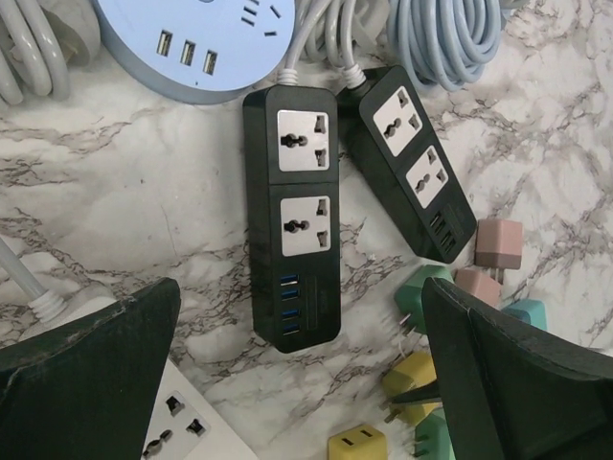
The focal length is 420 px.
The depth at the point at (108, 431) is 99mm.
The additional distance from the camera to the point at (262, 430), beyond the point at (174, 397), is 62mm.
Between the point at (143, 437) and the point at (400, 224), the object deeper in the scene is the point at (400, 224).
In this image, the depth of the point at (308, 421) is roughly 299mm.
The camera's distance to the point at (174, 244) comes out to 247mm.
